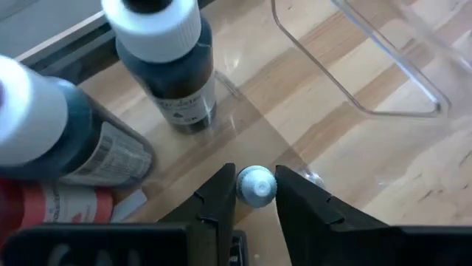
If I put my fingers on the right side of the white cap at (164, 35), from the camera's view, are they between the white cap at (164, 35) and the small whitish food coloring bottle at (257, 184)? yes
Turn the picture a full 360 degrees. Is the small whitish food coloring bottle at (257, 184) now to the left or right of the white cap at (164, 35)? right
